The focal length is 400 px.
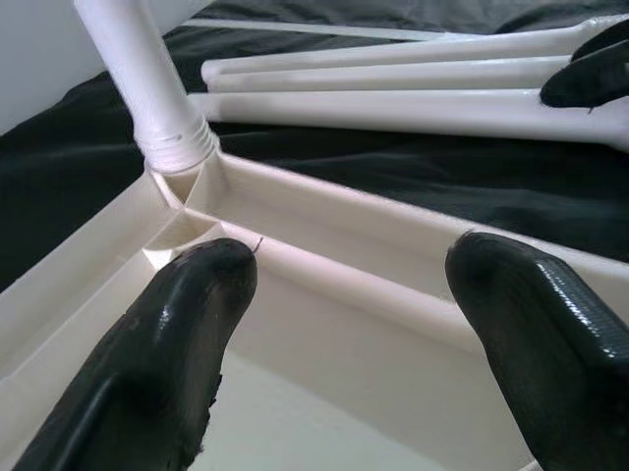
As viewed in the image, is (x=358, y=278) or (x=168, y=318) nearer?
(x=168, y=318)

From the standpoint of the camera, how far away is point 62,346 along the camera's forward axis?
231 millimetres

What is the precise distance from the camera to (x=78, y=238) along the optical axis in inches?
10.42

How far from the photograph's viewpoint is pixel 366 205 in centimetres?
24.5

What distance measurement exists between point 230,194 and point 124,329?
0.810 feet

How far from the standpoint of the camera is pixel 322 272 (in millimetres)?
231

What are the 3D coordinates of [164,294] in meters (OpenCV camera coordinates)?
(-0.026, 0.010, 0.067)

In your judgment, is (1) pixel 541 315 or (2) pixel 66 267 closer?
(1) pixel 541 315

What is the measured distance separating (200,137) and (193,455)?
0.24 meters

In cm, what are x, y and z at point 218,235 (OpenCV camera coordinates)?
(-6.4, 0.0, 25.8)

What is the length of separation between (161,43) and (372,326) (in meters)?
0.21

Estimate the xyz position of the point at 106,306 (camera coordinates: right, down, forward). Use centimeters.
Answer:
(-12.9, 4.3, 24.2)

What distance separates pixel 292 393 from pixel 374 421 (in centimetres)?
4.5

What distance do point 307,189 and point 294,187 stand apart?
0.01 metres

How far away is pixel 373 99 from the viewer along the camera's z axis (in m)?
0.34

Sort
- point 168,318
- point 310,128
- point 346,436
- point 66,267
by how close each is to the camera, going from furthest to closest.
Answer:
point 310,128 > point 66,267 > point 346,436 > point 168,318

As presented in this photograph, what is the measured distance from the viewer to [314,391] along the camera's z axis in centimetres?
21.1

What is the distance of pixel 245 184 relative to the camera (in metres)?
0.29

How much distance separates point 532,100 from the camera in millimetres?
274

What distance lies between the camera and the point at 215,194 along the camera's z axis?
0.29 meters

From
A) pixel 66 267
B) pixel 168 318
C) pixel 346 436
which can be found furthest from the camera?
pixel 66 267

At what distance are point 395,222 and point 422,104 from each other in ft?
0.43

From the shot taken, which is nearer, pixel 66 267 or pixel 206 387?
pixel 206 387
